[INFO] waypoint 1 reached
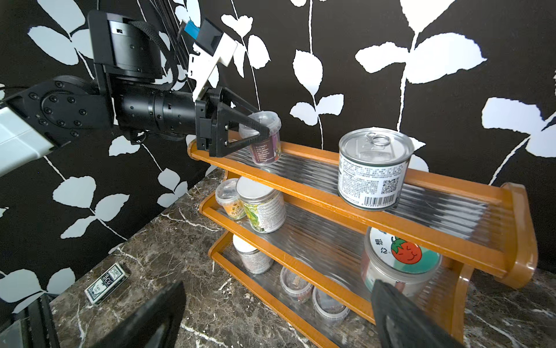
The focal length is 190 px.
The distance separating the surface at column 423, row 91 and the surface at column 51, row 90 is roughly twenty-two inches.
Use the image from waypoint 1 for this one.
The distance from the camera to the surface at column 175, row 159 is thirty-two inches.
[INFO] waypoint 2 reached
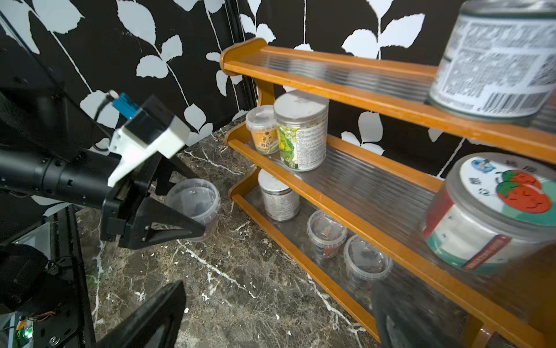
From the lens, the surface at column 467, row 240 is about seven inches away.
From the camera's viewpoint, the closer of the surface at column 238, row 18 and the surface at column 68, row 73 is the surface at column 68, row 73.
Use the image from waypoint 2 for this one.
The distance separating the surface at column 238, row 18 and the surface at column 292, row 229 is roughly twenty-eight inches.
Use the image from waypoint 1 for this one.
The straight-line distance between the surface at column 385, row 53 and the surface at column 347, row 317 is twenty inches.
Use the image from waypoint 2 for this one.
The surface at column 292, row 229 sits seventeen inches from the camera.
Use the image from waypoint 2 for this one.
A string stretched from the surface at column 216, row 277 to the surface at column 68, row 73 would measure twenty-four inches.
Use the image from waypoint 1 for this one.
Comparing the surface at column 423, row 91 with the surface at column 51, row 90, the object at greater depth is the surface at column 423, row 91.
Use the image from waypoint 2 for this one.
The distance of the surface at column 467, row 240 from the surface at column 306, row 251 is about ten inches.
